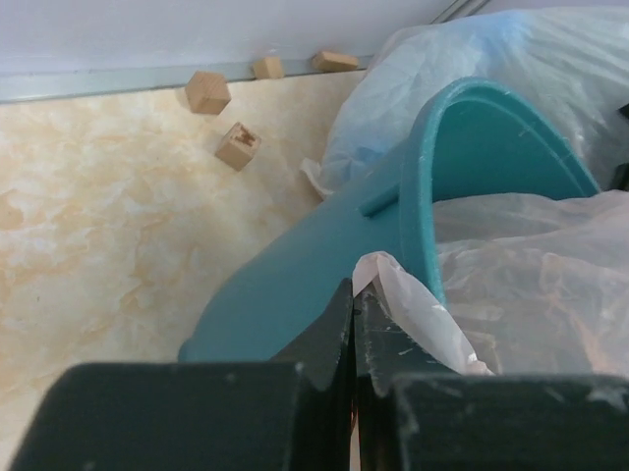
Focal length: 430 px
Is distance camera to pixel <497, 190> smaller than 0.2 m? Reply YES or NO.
NO
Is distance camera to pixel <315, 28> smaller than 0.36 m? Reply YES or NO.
NO
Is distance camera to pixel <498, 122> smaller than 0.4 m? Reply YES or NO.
YES
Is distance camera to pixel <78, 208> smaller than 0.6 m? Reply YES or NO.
YES
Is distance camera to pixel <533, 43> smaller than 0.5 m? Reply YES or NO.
YES
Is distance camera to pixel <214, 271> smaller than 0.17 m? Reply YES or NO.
NO
